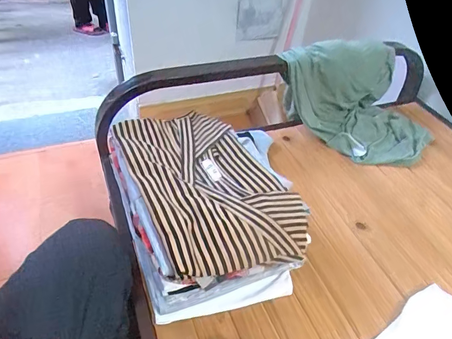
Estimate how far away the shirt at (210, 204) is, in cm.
54.6
